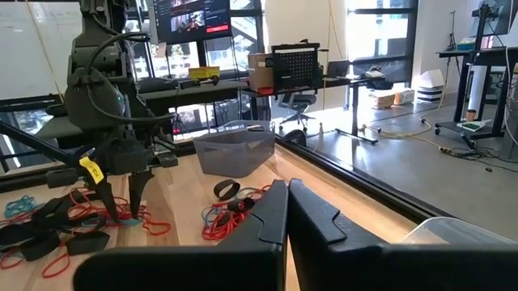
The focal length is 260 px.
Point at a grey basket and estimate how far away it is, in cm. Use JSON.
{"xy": [236, 149], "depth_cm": 54.7}
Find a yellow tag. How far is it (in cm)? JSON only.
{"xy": [89, 165], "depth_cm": 36.6}
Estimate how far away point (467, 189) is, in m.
2.05
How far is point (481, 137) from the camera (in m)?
2.86
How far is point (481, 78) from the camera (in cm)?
311.3
